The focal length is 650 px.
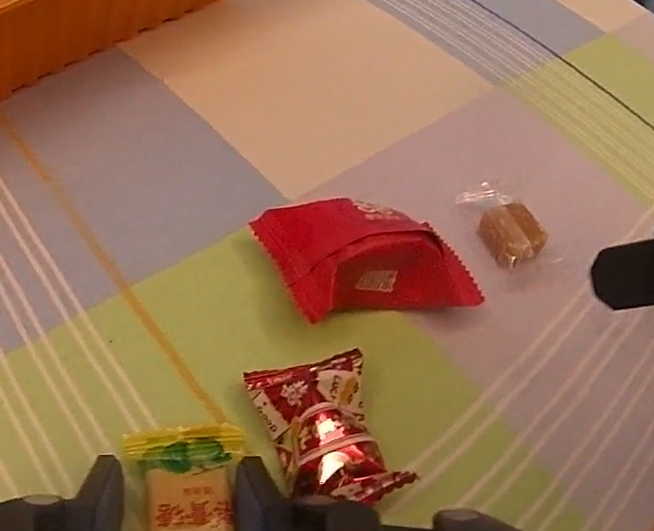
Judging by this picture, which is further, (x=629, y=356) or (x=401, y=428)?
(x=629, y=356)

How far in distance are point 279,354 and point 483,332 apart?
2.74 inches

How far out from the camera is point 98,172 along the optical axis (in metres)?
0.231

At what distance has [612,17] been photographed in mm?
414

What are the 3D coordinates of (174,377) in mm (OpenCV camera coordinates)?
(-44, 32, 182)

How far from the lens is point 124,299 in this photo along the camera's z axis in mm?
197

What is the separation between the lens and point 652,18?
0.432 m

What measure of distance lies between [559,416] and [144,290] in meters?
0.140

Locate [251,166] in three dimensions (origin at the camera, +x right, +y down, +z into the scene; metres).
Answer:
(-0.028, -0.038, 0.246)

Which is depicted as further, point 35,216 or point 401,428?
point 35,216

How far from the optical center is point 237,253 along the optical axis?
21.7 cm

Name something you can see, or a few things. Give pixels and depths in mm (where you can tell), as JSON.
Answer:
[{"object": "red packet", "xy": [364, 271], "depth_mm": 198}, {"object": "clear-wrapped brown candy", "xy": [508, 228]}, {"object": "red foil candy", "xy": [321, 439], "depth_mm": 161}, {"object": "orange tray", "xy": [59, 23], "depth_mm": 237}, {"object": "yellow-green wrapped candy", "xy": [187, 512], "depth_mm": 135}]

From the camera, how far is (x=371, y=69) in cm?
30.5

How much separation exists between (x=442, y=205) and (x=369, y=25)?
5.29 inches

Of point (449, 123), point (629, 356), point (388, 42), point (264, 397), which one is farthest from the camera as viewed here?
point (388, 42)

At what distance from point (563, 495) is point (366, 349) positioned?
3.05 inches

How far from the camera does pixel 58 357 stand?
0.179 meters

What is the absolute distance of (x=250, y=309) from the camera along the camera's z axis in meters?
0.203
